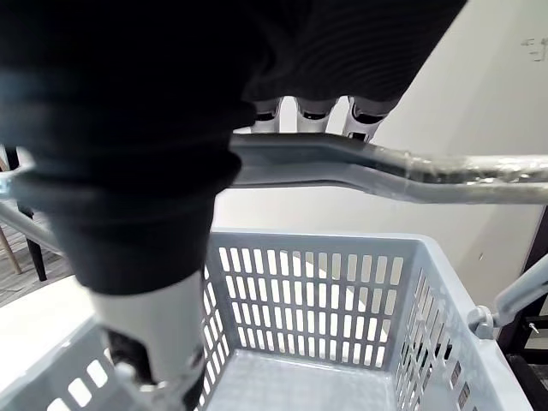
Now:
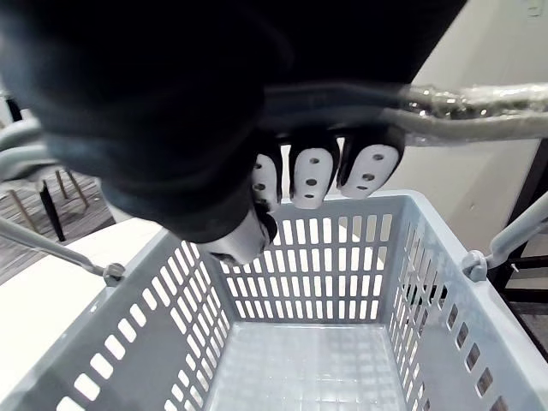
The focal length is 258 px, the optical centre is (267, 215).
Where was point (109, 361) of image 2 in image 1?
out of view
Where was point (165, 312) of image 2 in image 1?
out of view
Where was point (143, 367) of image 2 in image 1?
out of view
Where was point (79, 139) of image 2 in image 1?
on the gripper
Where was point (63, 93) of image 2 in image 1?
on the gripper
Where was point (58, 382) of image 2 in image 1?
out of view
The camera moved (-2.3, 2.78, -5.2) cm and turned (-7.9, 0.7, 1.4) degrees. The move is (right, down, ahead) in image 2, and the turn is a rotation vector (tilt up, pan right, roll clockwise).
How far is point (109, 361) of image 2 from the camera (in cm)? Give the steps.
Same point in image 1: out of view, so can't triangulate
Estimated depth ≈ 16.9 cm
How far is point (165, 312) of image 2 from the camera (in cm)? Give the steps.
Same point in image 1: out of view, so can't triangulate
Estimated depth ≈ 23.4 cm
